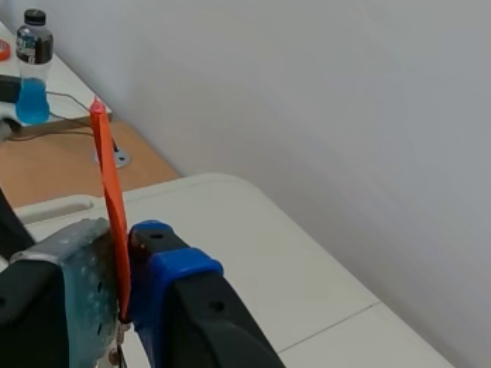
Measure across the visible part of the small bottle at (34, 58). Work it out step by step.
True size ≈ 22.8 cm
Endpoints: (33, 124), (35, 10)
Size in pixels = √((35 - 33)² + (124 - 10)²) = 114 px
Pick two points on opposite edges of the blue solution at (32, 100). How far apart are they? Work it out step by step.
True size ≈ 9.0 cm
Endpoints: (32, 79), (32, 124)
Size in pixels = 124 - 79 = 45 px
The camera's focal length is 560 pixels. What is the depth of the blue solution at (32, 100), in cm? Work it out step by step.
Depth = focal length · true size / size in pixels = 560 · 9.0 / 45 = 112.0 cm
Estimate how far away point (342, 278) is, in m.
0.625
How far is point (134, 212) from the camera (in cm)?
64.5
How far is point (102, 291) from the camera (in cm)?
11.8
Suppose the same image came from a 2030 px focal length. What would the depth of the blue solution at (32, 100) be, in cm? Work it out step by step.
Depth = focal length · true size / size in pixels = 2030 · 9.0 / 45 = 406.0 cm
